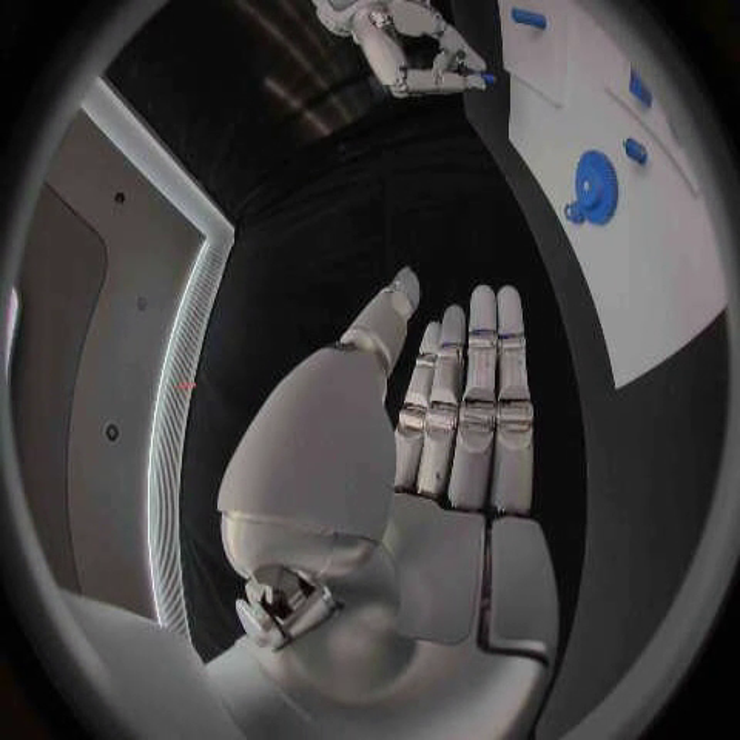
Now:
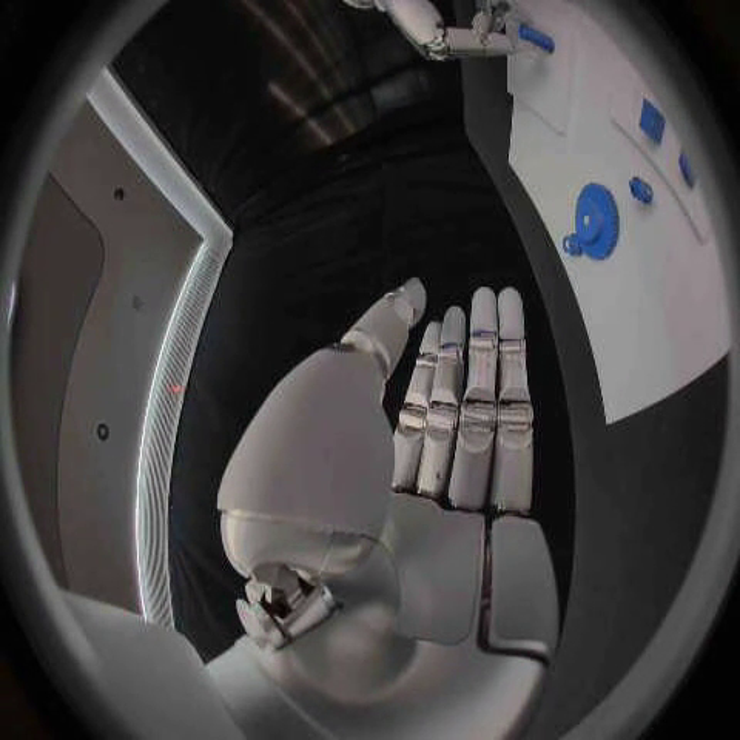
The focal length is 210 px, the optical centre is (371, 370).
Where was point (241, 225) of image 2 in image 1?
[243, 221]
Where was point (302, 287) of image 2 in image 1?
[306, 277]
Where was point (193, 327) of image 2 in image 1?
[198, 325]
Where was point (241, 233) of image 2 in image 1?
[243, 229]
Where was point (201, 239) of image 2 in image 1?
[203, 237]
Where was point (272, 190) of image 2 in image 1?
[272, 184]
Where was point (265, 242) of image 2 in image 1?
[267, 236]
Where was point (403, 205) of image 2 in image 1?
[404, 191]
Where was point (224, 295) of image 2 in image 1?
[228, 291]
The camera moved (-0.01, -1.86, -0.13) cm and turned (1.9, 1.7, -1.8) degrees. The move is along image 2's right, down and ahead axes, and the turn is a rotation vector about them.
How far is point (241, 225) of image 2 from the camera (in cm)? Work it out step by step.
Match in image 1: (243, 221)
Lens distortion: too large to triangulate
Depth ≈ 163.0 cm
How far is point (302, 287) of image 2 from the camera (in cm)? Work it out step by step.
Match in image 1: (306, 277)
Lens distortion: too large to triangulate
Depth ≈ 100.9 cm
